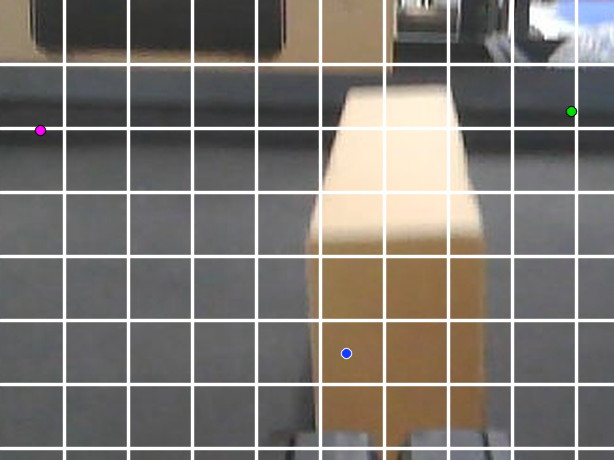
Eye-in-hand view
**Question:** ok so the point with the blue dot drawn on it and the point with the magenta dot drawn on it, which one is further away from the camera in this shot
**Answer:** The point with the magenta dot drawn on it.

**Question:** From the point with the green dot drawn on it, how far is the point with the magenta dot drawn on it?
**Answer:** 540 millimeters.

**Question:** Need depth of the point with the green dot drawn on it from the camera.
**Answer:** 940 millimeters.

